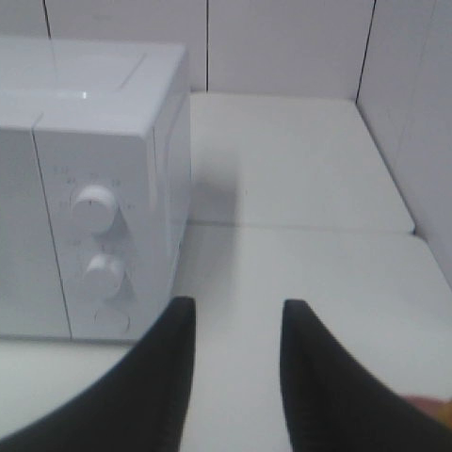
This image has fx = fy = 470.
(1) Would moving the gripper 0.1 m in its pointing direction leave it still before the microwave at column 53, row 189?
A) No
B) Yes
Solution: B
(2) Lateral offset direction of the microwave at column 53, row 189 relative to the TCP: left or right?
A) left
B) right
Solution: A
